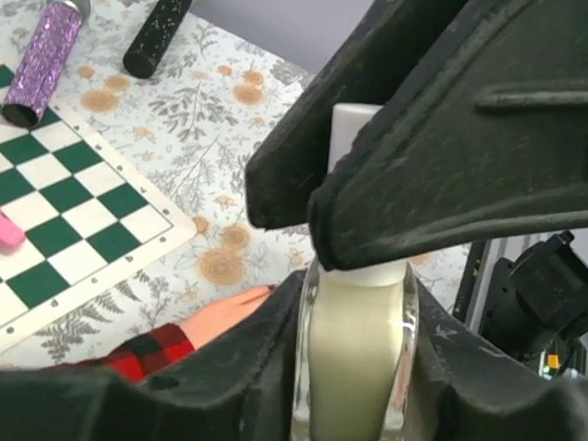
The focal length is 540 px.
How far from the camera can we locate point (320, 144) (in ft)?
0.321

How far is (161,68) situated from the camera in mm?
723

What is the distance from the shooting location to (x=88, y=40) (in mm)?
726

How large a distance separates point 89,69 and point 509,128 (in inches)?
27.01

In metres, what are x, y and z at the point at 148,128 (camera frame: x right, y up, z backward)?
(-0.166, 0.107, -0.649)

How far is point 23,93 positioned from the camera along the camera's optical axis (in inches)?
23.24

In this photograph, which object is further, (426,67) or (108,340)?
(108,340)

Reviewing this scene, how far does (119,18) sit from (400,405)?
0.787 meters

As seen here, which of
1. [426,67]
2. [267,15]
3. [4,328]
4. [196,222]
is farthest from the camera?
[267,15]

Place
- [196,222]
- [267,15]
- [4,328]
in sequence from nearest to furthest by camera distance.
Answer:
[4,328], [196,222], [267,15]

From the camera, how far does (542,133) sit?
3.73 inches

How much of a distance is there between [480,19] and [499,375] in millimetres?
55

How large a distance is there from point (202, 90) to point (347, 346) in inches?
26.07

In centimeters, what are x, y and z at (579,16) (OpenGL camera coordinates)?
(5.1, 3.7, -9.0)

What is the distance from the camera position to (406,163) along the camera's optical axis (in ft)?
0.270

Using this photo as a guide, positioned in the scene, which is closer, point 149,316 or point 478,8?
point 478,8

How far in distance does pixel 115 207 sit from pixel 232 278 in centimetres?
13.9

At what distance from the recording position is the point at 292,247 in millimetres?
582

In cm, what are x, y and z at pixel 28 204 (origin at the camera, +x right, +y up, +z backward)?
(-25.0, 1.5, -54.5)

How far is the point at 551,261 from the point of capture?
45.7 cm

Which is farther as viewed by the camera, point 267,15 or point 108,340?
point 267,15

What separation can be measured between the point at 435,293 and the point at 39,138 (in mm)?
455

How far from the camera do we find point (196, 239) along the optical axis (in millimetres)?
562
